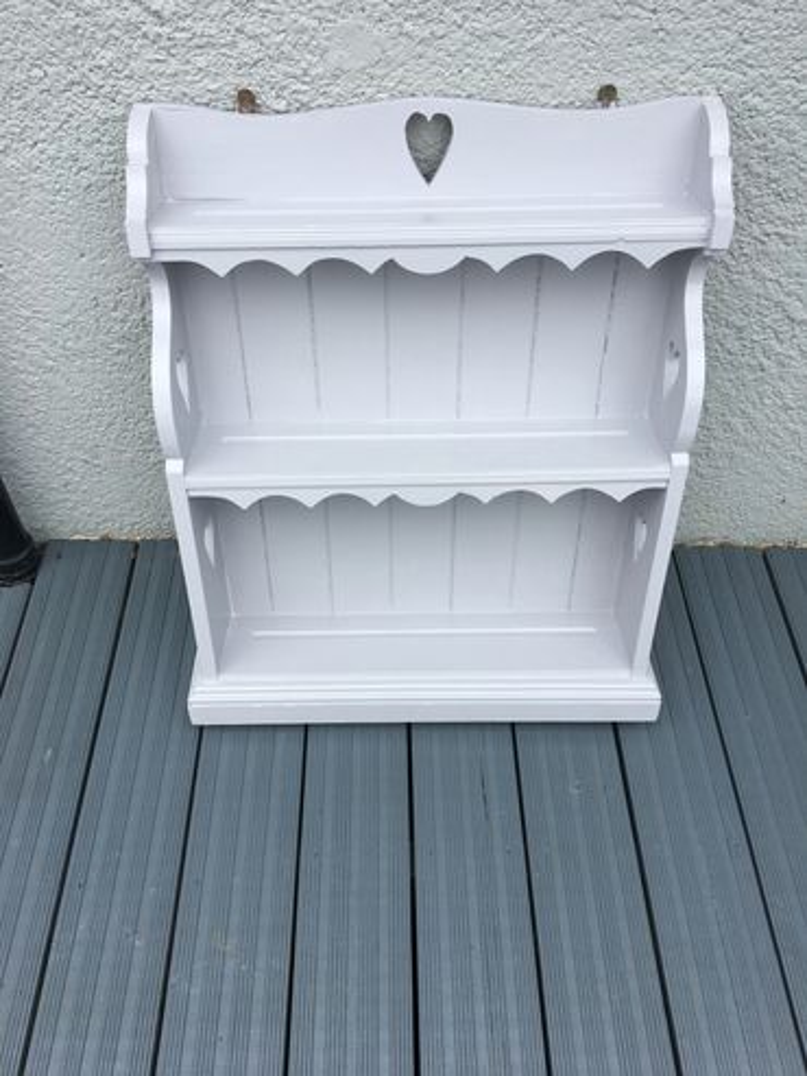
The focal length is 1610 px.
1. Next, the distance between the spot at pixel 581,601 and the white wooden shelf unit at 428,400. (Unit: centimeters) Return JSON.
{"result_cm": 39.4}
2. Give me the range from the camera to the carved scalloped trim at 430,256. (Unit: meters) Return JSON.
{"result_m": 1.681}
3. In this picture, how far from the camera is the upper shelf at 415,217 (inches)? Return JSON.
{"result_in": 67.6}
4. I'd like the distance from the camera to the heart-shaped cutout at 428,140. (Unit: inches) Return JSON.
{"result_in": 70.3}
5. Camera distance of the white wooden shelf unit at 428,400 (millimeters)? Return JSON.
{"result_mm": 1916}
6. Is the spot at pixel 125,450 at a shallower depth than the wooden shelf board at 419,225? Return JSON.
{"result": false}
